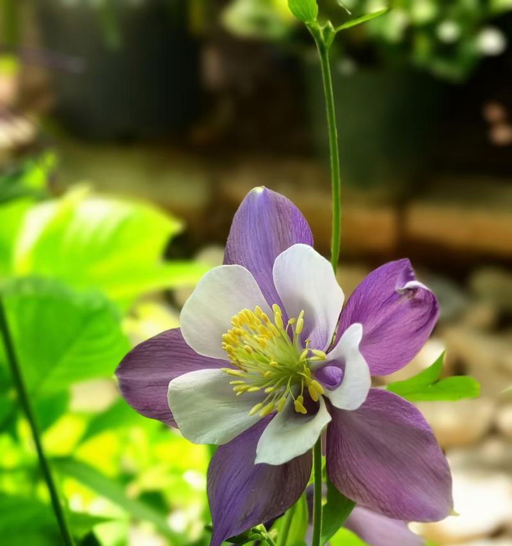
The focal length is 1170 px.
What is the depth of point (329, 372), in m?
0.236
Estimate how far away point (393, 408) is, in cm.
22.7
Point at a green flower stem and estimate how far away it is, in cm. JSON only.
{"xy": [333, 130], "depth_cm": 22.3}
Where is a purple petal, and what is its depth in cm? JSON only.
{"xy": [389, 459], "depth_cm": 22.6}
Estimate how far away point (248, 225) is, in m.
0.242
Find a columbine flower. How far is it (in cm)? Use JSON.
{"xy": [293, 377], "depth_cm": 23.9}
